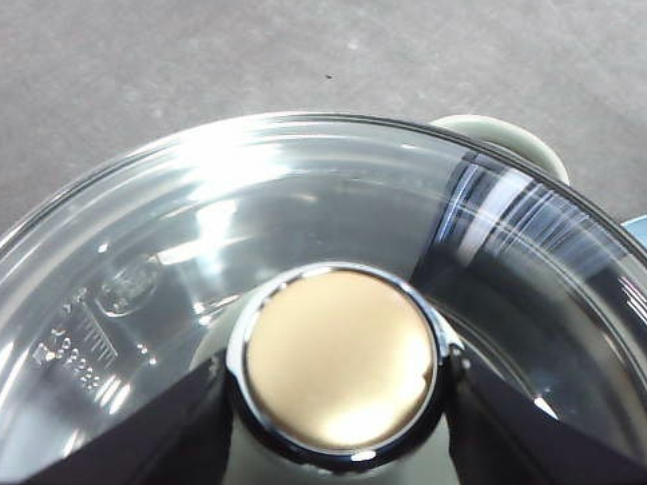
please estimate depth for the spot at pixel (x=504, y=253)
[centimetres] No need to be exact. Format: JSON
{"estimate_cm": 20}
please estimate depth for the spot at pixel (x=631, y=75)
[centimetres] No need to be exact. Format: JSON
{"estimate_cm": 45}
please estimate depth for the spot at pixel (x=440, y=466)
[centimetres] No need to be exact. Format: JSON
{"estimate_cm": 12}
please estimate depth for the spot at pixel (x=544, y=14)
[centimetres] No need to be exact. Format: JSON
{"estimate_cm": 49}
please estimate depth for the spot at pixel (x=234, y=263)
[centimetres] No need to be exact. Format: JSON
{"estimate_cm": 21}
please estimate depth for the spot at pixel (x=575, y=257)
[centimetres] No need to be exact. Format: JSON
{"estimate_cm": 19}
